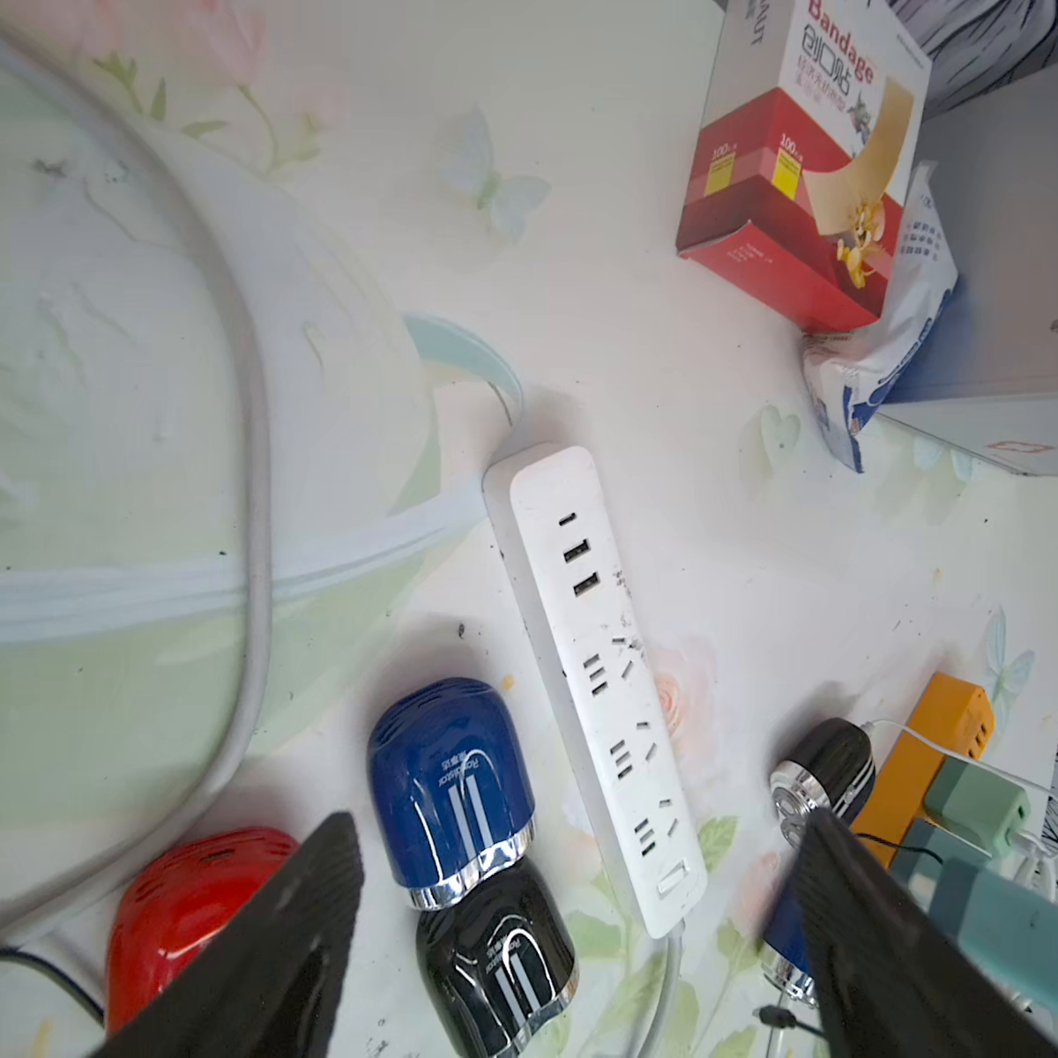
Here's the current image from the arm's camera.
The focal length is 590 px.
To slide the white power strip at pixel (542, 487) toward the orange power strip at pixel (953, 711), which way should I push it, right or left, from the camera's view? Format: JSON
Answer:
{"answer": "right"}
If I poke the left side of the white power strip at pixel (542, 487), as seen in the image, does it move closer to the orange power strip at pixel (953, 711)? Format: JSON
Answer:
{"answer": "yes"}
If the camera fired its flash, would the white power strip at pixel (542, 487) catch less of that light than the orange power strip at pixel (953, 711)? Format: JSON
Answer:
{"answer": "no"}
